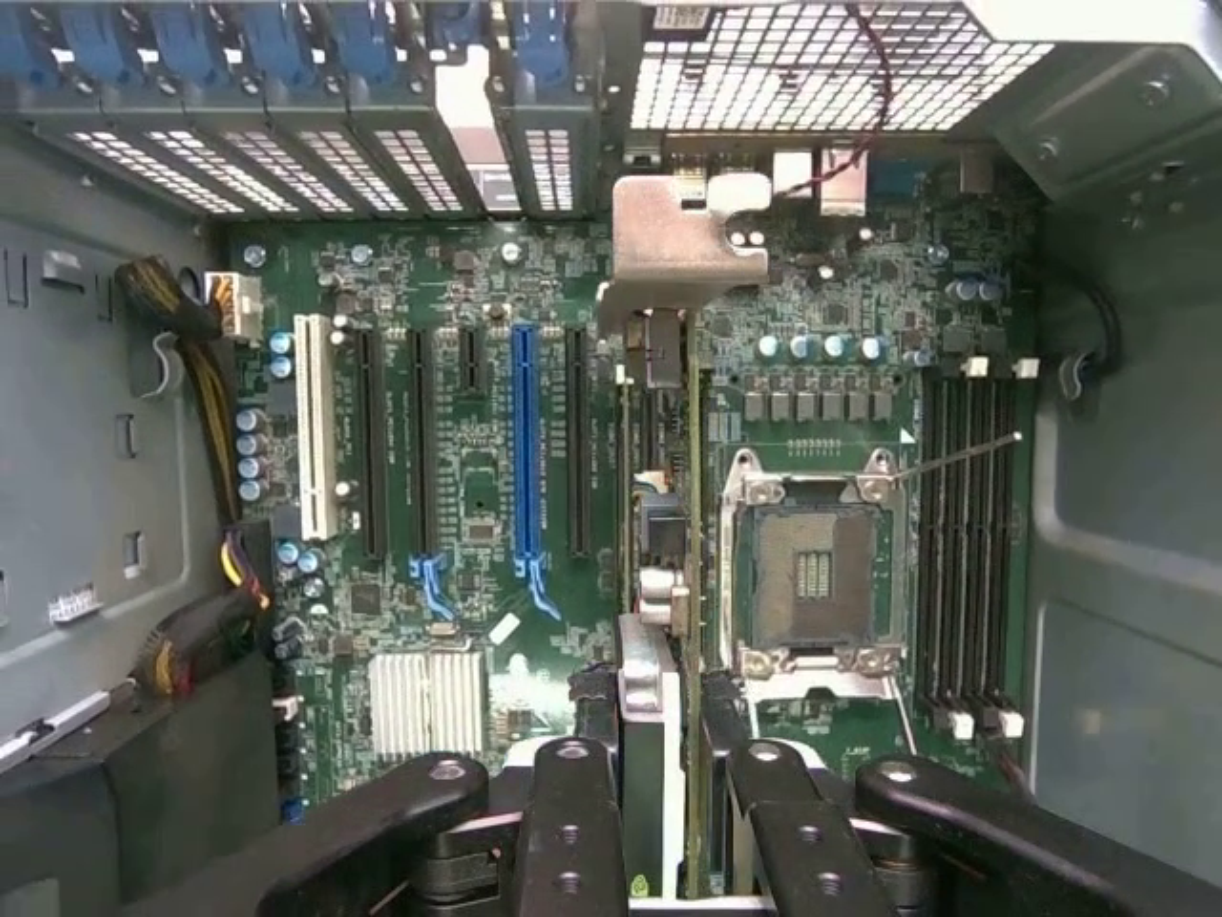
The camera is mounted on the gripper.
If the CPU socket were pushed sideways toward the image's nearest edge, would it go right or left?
Right
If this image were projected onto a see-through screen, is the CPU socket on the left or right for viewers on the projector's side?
Right
